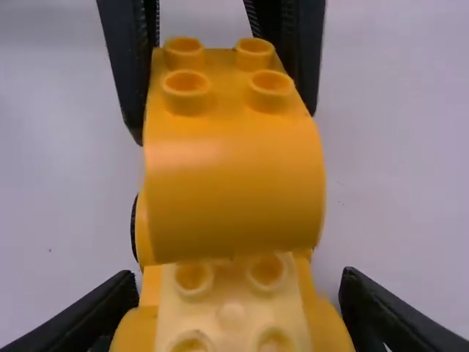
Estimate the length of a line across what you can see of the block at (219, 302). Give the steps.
True size: about 2.9 cm
Edges: (160, 302), (301, 302)
Size in the image = 301 - 160 = 141 px
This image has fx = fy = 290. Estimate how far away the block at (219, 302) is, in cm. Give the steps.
Distance = focal length * true size / size in the image = 290 * 2.9 / 141 = 6.0 cm
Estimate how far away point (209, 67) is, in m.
0.07
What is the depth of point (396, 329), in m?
0.06
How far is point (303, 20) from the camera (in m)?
0.06
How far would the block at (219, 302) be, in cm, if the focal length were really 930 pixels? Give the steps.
Distance = focal length * true size / size in the image = 930 * 2.9 / 141 = 19.1 cm
